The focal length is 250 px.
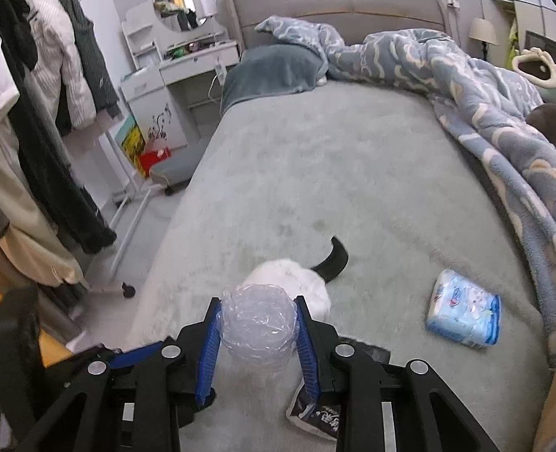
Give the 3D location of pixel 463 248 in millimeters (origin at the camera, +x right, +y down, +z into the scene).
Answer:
(207, 22, 224)

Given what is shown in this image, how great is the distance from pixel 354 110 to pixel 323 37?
0.693 meters

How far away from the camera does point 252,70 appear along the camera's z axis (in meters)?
0.827

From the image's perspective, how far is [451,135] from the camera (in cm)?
42.3

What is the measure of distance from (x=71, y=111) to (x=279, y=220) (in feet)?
3.235

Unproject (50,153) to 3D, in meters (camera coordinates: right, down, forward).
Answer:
(-0.542, -0.186, 0.407)

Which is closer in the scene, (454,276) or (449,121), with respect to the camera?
(454,276)

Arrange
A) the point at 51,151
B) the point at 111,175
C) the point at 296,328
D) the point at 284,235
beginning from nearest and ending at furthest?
the point at 296,328 < the point at 284,235 < the point at 51,151 < the point at 111,175

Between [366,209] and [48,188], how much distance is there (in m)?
0.686

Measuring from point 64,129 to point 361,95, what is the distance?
115.8 centimetres

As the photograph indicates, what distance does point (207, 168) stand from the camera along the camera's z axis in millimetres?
468

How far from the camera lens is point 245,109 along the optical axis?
2.316 ft

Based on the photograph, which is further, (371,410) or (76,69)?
(76,69)

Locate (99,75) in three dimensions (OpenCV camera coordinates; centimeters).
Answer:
(-67.9, -60.7, 67.7)

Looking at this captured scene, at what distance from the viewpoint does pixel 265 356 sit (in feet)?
0.322

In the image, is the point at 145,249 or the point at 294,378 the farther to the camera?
the point at 145,249

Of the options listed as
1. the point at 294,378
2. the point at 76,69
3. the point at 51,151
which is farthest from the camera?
the point at 76,69

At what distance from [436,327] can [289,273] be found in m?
0.134

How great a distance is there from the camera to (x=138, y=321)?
23.7 cm

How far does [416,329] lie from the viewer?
0.176 m

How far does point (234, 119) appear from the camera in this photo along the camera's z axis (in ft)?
2.131

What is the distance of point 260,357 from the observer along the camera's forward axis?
0.099 metres

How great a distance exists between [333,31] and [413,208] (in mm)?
1147
